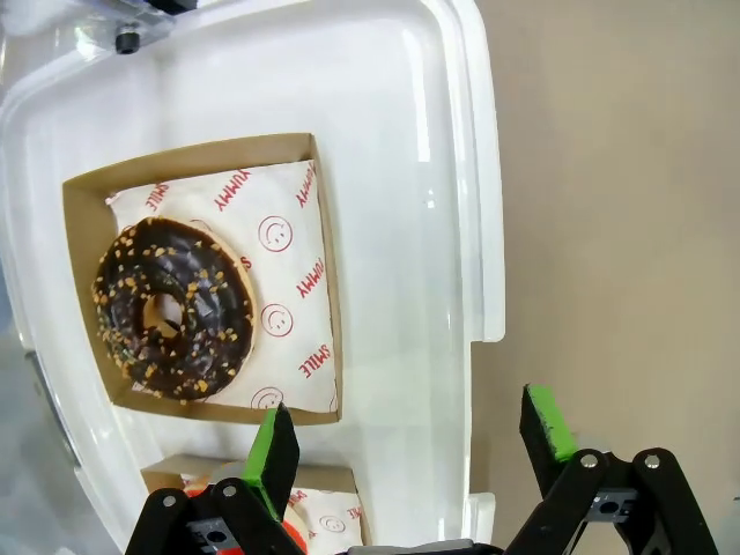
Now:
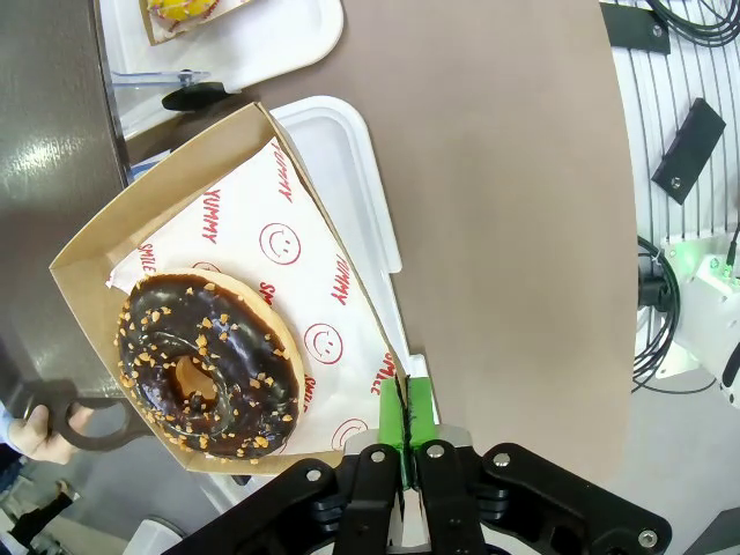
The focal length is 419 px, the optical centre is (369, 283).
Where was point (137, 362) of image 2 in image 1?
moved
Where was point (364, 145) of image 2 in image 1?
[477, 57]
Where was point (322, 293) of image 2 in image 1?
moved
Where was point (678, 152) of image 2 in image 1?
out of view
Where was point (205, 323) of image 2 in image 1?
moved
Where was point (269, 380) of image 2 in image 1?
moved
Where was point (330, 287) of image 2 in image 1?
moved
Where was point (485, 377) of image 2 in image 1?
hidden
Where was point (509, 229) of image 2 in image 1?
[673, 281]
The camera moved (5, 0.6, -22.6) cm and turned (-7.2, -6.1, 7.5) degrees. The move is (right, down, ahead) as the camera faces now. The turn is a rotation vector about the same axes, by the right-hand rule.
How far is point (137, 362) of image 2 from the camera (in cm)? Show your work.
Match in image 1: it moved, so can't triangulate
Estimated depth ~ 15.9 cm
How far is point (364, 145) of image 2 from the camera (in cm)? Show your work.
Match in image 1: (477, 57)
Lens distortion: too large to triangulate
Estimated depth ~ 35.9 cm
